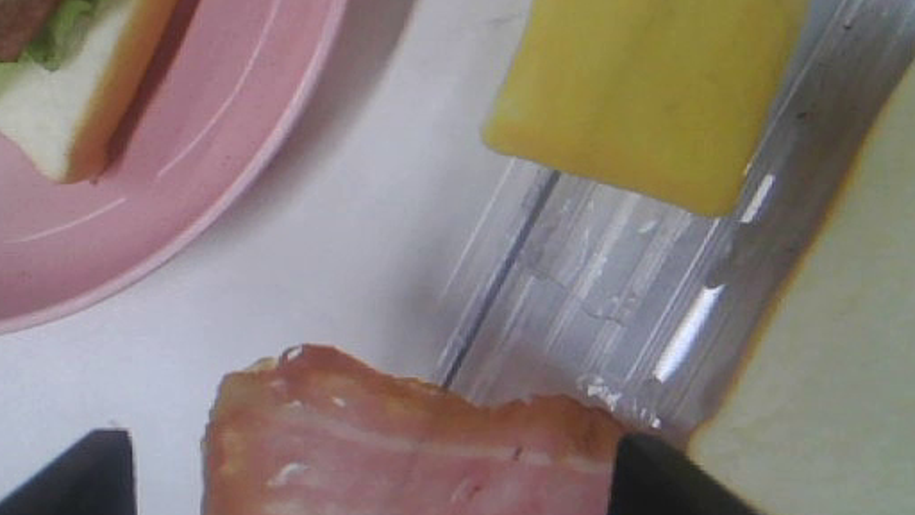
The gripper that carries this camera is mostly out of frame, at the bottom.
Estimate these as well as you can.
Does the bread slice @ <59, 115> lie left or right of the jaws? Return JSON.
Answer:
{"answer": "left"}
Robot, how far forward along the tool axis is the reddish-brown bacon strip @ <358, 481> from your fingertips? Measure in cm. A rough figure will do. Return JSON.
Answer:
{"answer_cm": 4}
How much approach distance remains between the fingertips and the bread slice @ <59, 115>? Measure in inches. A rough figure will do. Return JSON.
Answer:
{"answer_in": 4}
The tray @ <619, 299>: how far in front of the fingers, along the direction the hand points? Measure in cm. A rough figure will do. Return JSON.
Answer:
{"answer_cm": 10}
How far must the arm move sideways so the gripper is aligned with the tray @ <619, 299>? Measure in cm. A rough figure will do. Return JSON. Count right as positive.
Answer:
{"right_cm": 6}
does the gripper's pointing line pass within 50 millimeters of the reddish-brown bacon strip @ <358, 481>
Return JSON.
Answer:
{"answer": true}
